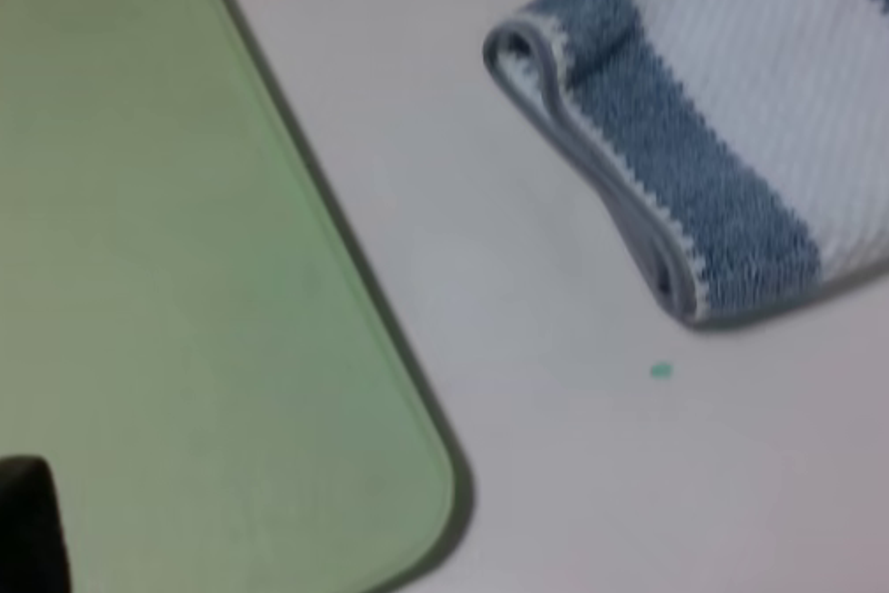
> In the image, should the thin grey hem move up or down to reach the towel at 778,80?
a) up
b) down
a
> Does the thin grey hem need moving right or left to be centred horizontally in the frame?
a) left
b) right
a
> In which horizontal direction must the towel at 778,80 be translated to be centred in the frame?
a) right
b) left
b
